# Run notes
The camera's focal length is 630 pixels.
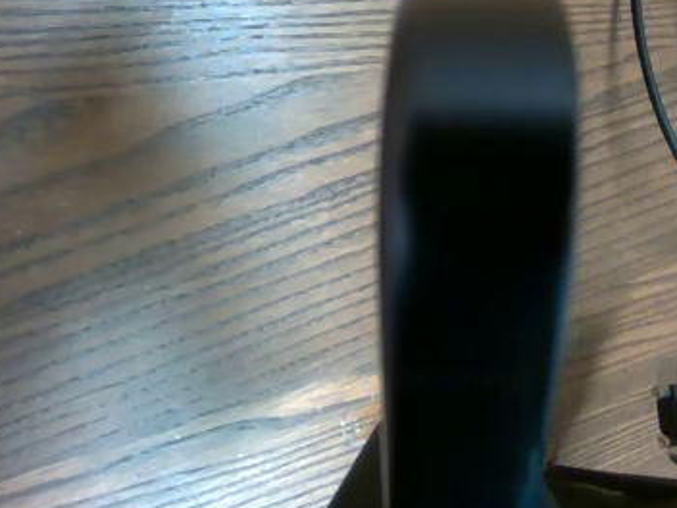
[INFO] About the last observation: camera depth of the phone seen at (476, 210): 42 mm
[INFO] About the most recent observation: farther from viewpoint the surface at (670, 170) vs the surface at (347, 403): The surface at (670, 170)
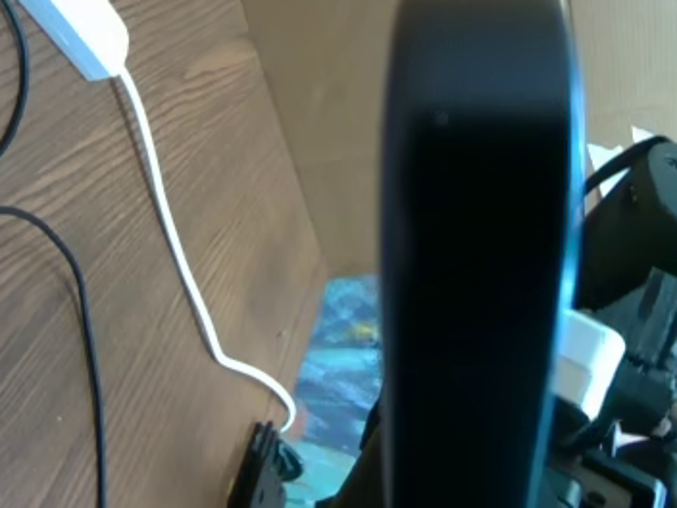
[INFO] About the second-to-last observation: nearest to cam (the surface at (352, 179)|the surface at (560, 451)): The surface at (352, 179)
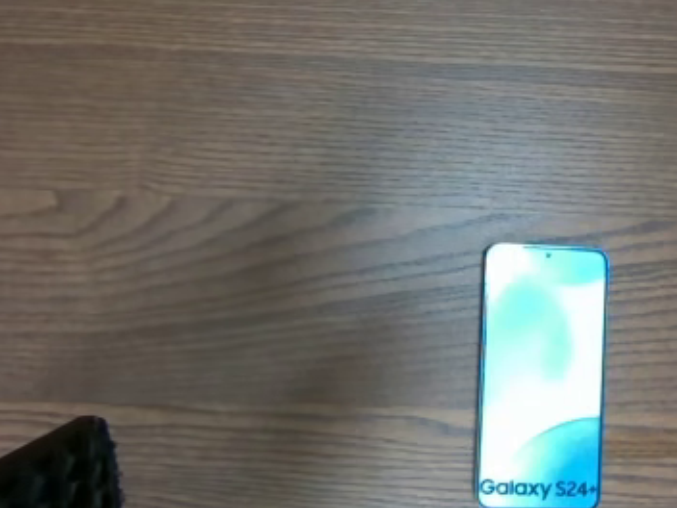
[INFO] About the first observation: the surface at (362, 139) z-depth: 239 mm
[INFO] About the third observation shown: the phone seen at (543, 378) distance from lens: 363 mm
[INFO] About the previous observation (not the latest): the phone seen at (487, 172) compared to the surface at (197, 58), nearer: The phone seen at (487, 172)
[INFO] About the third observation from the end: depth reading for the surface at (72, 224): 209 mm
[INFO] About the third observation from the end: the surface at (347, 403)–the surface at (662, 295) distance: 190 mm
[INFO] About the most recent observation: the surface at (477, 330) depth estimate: 374 mm
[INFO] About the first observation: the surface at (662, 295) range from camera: 328 mm
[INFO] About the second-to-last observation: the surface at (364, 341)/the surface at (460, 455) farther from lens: The surface at (364, 341)
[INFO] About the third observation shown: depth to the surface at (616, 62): 370 mm
